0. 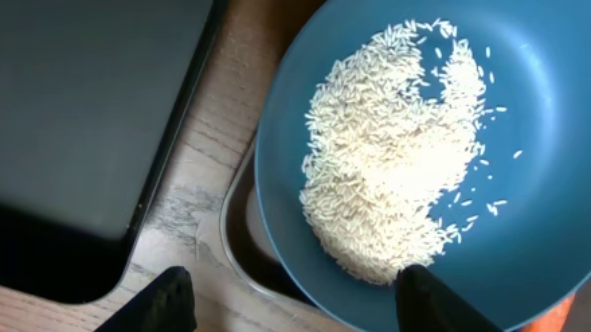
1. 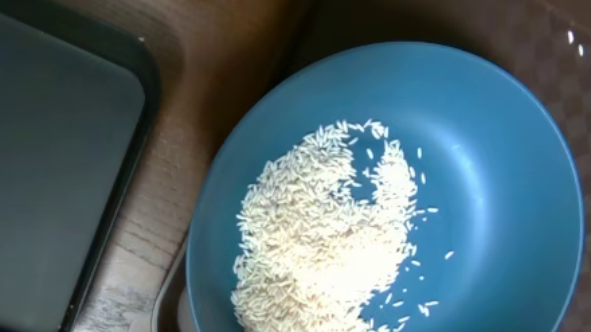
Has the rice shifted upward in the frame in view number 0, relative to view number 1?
yes
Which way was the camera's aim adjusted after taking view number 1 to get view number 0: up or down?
down
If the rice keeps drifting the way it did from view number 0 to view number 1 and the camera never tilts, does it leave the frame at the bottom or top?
bottom
